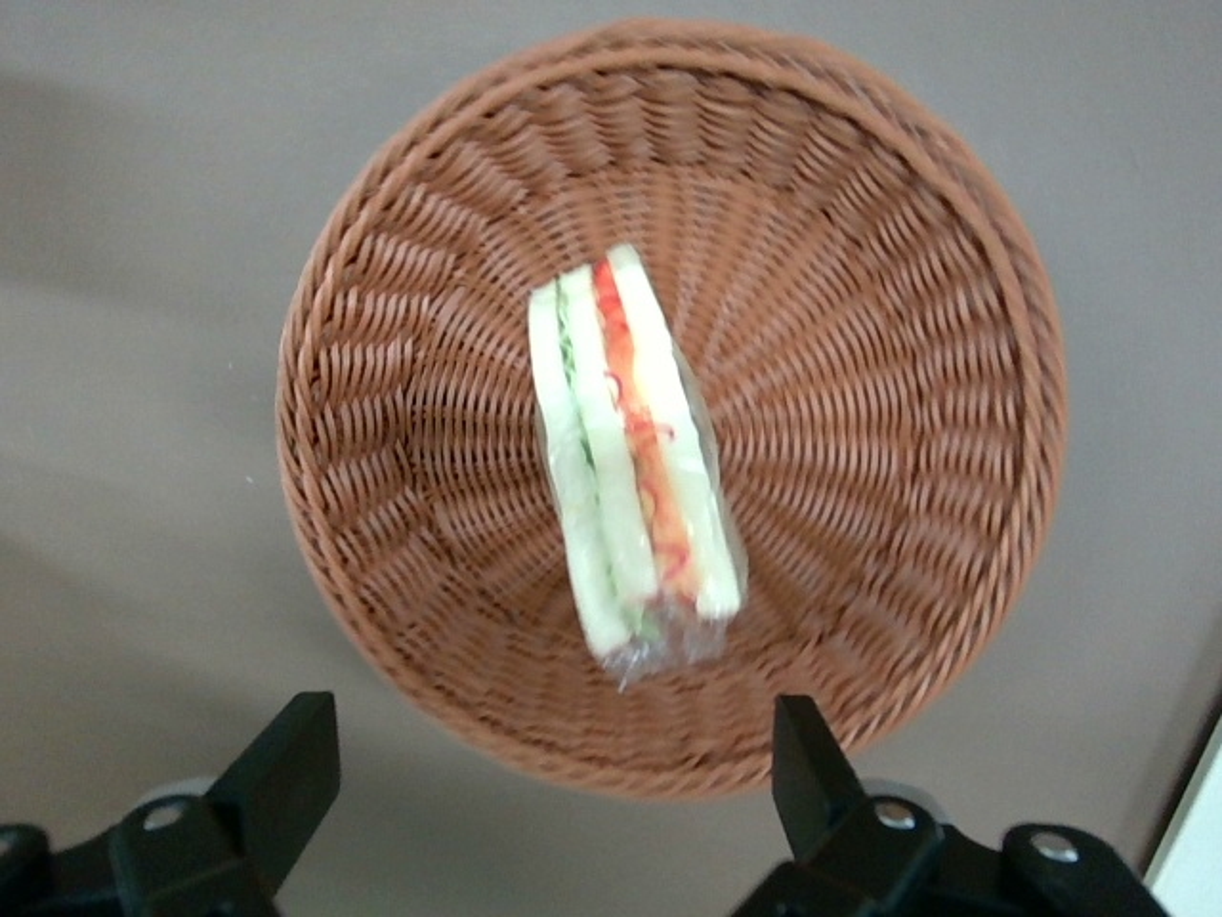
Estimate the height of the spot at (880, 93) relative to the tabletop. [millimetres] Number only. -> 56
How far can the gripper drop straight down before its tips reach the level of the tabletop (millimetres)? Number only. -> 178
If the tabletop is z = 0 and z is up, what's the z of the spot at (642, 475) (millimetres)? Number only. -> 102
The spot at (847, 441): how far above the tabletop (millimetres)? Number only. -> 15
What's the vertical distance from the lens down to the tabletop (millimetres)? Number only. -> 327
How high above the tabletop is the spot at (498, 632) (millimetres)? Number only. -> 18
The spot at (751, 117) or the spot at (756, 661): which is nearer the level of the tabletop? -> spot at (756, 661)
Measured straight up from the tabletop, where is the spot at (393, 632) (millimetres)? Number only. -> 46
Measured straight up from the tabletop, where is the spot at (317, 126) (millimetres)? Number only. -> 0
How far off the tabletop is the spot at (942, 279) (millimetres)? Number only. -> 38
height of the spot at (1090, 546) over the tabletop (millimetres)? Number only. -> 0
